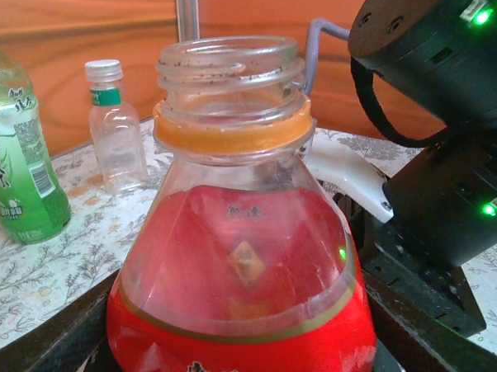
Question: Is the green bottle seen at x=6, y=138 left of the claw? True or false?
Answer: True.

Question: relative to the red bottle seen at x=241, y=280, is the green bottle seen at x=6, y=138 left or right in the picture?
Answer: left

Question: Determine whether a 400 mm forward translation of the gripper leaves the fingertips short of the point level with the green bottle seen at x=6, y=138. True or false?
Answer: False.

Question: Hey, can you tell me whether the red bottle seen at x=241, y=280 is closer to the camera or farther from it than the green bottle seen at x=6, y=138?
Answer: closer

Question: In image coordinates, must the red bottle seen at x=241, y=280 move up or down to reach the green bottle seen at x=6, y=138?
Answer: up

